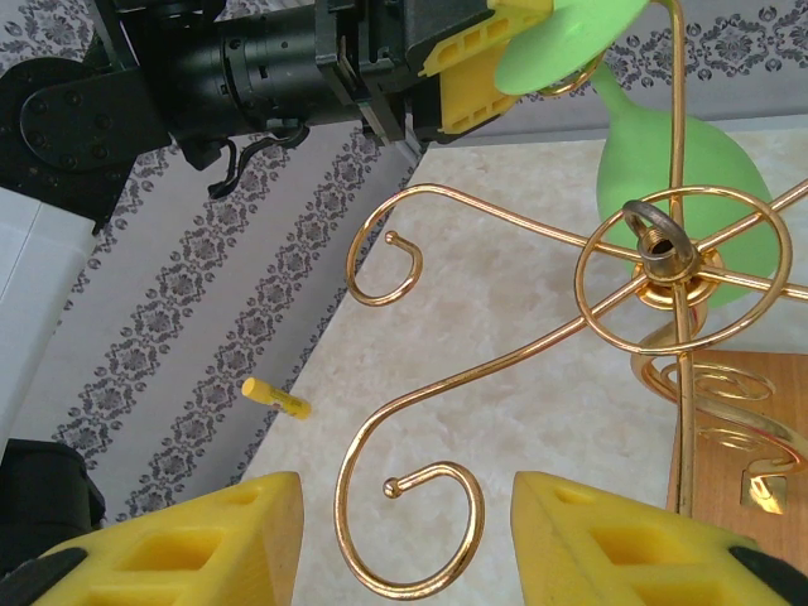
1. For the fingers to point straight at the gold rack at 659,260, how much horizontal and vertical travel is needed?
7cm to the right / 2cm up.
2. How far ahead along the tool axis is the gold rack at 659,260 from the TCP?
6cm.
